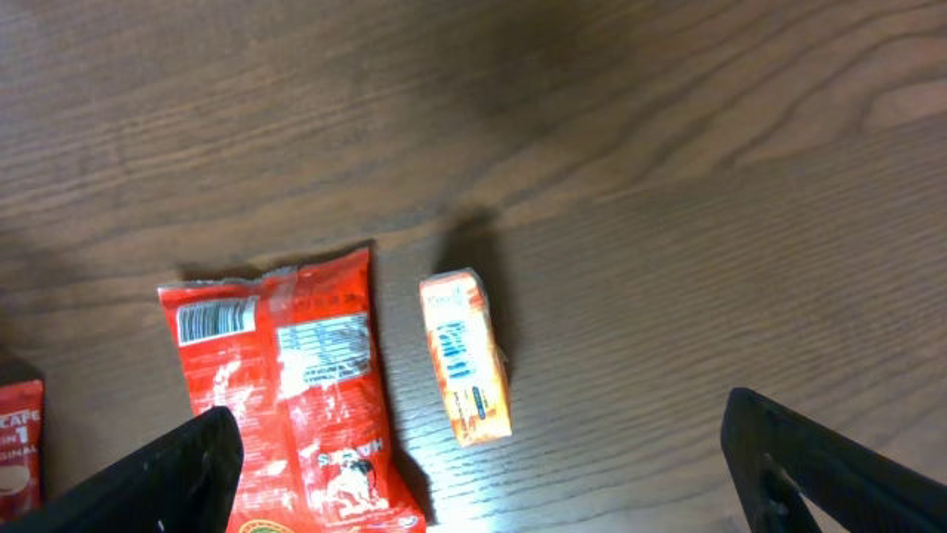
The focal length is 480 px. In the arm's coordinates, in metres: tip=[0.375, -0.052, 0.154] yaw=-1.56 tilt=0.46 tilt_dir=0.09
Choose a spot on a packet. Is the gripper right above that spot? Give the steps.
Packet: at (462, 345)
Going straight down, the gripper lands at: (479, 353)
Error right in the picture ≈ -0.007 m
Error up in the picture ≈ 0.003 m
Picture right, in the arm's axes = (cos(yaw), sin(yaw)) = (cos(-1.56), sin(-1.56)) = (0.011, -1.000)
Picture up, in the arm's axes = (-sin(yaw), cos(yaw)) = (1.000, 0.011)
Move = error right * picture right + error up * picture up = -0.007 * (0.011, -1.000) + 0.003 * (1.000, 0.011) = (0.003, 0.007) m
New position = tip + move = (0.375, -0.052) + (0.003, 0.007) = (0.378, -0.045) m
Length of the move = sqrt(0.003^2 + 0.007^2) = 0.008 m
Lined up (within 0.02 m)? 0.008 < 0.02, so yes
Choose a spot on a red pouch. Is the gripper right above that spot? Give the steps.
Red pouch: at (271, 333)
Going straight down, the gripper lands at: (479, 353)
Error right in the picture ≈ -0.101 m
Error up in the picture ≈ 0.005 m
Picture right, in the arm's axes = (cos(yaw), sin(yaw)) = (cos(-1.56), sin(-1.56)) = (0.011, -1.000)
Picture up, in the arm's axes = (-sin(yaw), cos(yaw)) = (1.000, 0.011)
Move = error right * picture right + error up * picture up = -0.101 * (0.011, -1.000) + 0.005 * (1.000, 0.011) = (0.004, 0.101) m
New position = tip + move = (0.375, -0.052) + (0.004, 0.101) = (0.379, 0.049) m
Length of the move = sqrt(0.004^2 + 0.101^2) = 0.101 m
Lined up (within 0.02 m)? 0.101 >= 0.02, so no
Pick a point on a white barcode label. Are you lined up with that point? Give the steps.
White barcode label: at (215, 319)
Going straight down, the gripper lands at: (479, 353)
Error right in the picture ≈ -0.130 m
Error up in the picture ≈ 0.011 m
Picture right, in the arm's axes = (cos(yaw), sin(yaw)) = (cos(-1.56), sin(-1.56)) = (0.011, -1.000)
Picture up, in the arm's axes = (-sin(yaw), cos(yaw)) = (1.000, 0.011)
Move = error right * picture right + error up * picture up = -0.130 * (0.011, -1.000) + 0.011 * (1.000, 0.011) = (0.010, 0.130) m
New position = tip + move = (0.375, -0.052) + (0.010, 0.130) = (0.385, 0.078) m
Length of the move = sqrt(0.010^2 + 0.130^2) = 0.130 m
Lined up (within 0.02 m)? 0.130 >= 0.02, so no
